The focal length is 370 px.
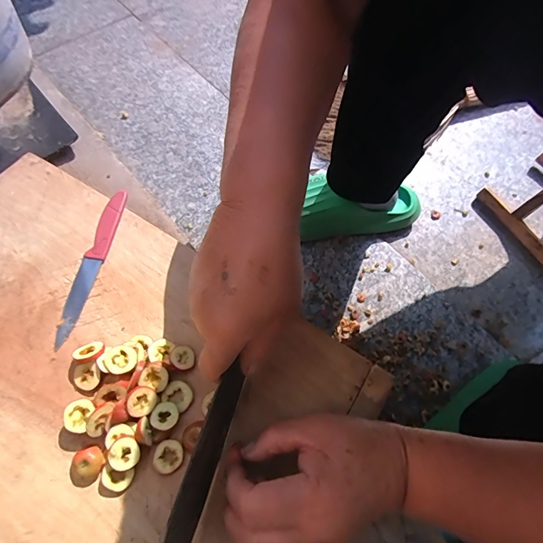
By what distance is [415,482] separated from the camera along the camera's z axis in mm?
243

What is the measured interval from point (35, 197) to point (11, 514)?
11.61 inches

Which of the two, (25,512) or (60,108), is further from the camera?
(60,108)

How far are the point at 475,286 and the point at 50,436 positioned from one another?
2.048ft

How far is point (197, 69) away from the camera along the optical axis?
2.784 feet

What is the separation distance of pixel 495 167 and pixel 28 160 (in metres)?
0.80

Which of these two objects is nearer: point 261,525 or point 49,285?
point 261,525

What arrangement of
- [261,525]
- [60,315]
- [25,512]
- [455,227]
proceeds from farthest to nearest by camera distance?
[455,227] → [60,315] → [25,512] → [261,525]

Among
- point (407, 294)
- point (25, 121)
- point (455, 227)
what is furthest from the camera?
point (455, 227)

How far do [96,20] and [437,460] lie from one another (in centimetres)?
111.7

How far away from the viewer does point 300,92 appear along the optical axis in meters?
0.27

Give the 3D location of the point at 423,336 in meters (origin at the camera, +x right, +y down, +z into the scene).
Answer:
(0.237, 0.101, 0.577)

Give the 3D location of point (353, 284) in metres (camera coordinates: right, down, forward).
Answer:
(0.136, 0.021, 0.613)

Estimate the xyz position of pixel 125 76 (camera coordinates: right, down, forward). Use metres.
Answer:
(-0.323, -0.432, 0.818)

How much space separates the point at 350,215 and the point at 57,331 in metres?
0.46

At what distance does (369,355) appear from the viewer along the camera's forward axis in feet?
1.82

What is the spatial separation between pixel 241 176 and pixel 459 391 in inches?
18.55

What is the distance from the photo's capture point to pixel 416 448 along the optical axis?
9.82 inches

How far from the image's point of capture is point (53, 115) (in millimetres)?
477

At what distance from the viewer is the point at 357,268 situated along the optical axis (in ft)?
2.05

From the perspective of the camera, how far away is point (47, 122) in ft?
1.55

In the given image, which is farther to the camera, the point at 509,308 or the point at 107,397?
the point at 509,308

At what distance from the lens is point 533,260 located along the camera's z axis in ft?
2.12
